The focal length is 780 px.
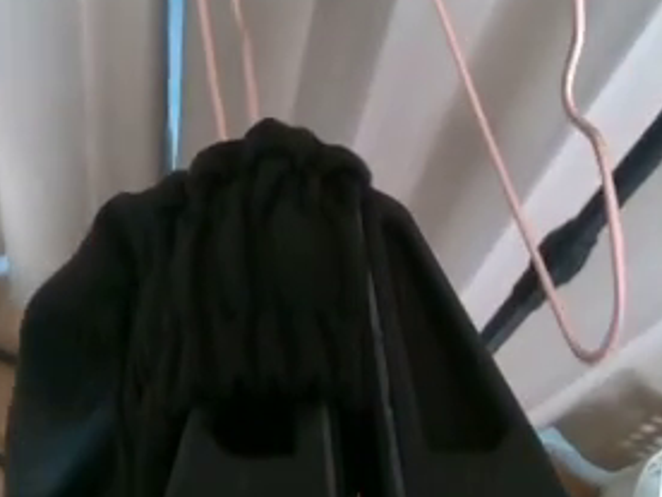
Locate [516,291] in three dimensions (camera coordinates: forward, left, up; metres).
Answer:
(0.636, -0.146, -0.034)

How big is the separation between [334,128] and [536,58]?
0.217m

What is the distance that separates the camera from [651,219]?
0.882 meters

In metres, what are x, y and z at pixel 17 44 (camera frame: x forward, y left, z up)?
(0.833, 0.345, 0.225)

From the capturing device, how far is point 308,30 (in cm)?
78.8

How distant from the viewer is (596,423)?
131.0 cm

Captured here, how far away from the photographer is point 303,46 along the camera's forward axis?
807 millimetres

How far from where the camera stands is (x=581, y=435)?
135.9 centimetres

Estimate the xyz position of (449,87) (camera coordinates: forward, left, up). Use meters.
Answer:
(0.814, -0.120, 0.165)

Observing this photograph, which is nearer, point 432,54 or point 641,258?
point 432,54

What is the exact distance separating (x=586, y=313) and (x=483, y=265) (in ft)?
0.631

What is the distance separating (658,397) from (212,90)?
80.0cm

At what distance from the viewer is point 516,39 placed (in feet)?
2.421

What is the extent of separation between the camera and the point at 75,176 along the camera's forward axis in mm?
1067

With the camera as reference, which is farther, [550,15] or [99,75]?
[99,75]

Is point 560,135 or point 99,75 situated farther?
point 99,75

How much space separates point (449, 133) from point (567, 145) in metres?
0.155

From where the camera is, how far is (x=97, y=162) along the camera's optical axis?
1.036 m

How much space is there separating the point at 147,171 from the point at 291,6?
0.295 metres

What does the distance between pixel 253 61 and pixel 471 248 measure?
1.116 ft

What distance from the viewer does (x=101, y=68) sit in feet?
2.823
